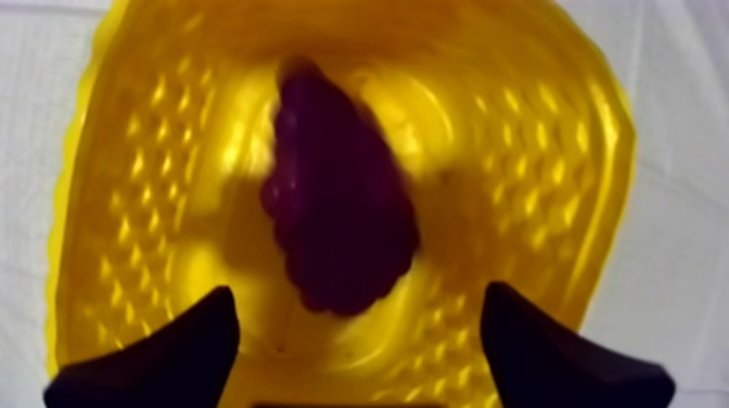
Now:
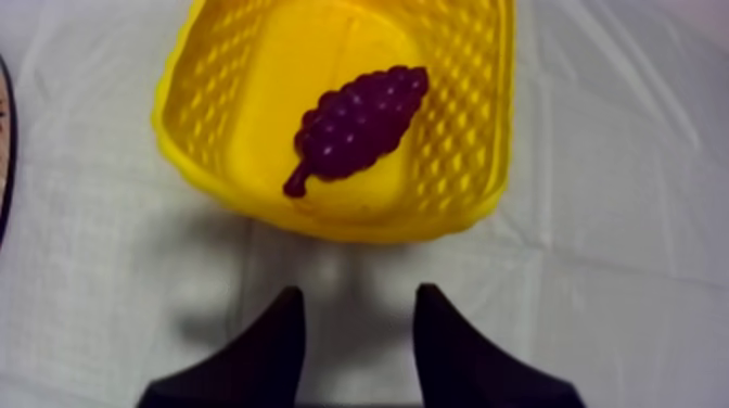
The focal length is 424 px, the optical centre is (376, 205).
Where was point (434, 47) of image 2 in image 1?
[487, 148]
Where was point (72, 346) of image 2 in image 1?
out of view
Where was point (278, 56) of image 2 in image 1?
[245, 151]
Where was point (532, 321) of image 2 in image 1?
out of view
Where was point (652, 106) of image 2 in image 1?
out of view
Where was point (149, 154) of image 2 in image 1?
hidden
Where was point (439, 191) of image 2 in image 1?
[437, 398]
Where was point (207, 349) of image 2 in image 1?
out of view
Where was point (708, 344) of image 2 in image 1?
out of view
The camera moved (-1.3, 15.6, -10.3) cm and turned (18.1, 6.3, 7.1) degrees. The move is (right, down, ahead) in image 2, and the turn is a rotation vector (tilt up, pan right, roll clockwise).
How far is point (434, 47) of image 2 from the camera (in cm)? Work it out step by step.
Same point in image 1: (487, 148)
Lens distortion: too large to triangulate
Depth by eye ≈ 31.2 cm
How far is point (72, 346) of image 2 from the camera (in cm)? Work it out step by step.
Same point in image 1: out of view, so can't triangulate
Depth by eye ≈ 22.5 cm
